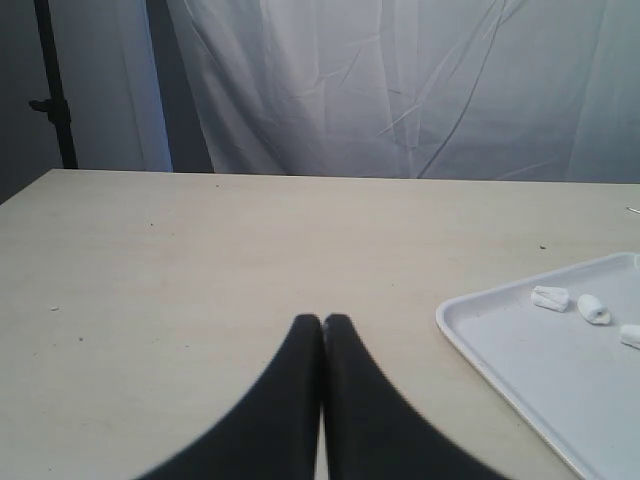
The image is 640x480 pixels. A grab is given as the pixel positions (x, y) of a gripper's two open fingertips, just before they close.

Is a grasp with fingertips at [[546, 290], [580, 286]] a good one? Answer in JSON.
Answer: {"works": false, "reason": "misses"}

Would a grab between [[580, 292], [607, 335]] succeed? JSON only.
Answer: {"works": true}

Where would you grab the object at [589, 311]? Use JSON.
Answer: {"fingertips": [[572, 292], [610, 333]]}

